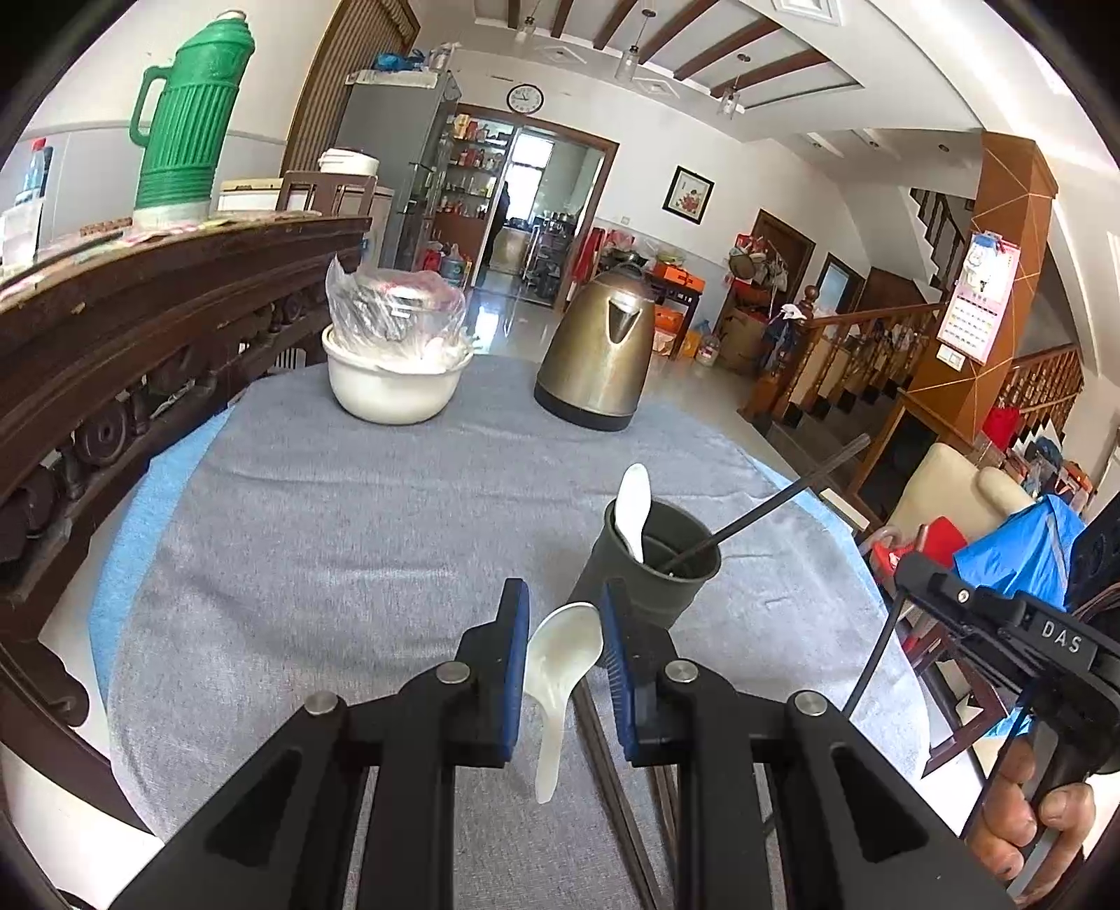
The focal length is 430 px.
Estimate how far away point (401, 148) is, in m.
1.946
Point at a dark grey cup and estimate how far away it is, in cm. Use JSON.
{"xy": [652, 575], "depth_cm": 23.1}
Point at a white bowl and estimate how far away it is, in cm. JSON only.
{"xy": [393, 393], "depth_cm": 42.0}
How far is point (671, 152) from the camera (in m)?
3.500
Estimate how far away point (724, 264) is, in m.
4.304
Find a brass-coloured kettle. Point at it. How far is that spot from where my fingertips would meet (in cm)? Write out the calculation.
Where the fingertips would meet: at (558, 593), depth ≈ 13.1 cm
Brass-coloured kettle: at (596, 351), depth ≈ 55.2 cm
Forward = object depth − fingertip depth = 55.2 − 13.1 = 42.1 cm
Right of the fingertips ≈ 4.9 cm
Down from the fingertips ≈ -20.7 cm
Straight-line distance = √(forward² + right² + down²) = √(42.1² + 4.9² + (-20.7)²) = 47.2 cm
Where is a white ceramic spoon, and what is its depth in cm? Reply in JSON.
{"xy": [561, 666], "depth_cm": 12.7}
